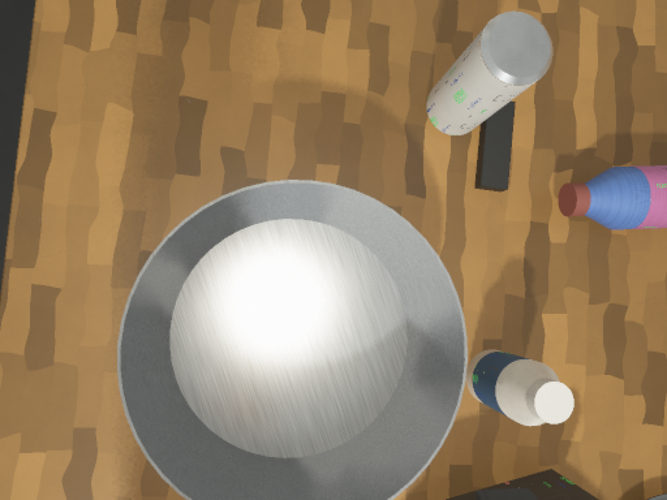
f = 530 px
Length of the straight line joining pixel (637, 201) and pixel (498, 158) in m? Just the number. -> 0.121
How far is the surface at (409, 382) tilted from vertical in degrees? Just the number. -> 11
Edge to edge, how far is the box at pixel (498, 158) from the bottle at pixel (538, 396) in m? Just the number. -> 0.146
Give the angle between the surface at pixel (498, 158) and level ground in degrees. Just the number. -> 0
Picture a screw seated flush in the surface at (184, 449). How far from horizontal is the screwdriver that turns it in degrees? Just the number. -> 5
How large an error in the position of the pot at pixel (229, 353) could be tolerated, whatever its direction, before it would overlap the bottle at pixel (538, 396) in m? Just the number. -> 0.046
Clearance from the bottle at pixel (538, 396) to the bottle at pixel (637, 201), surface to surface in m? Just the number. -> 0.132
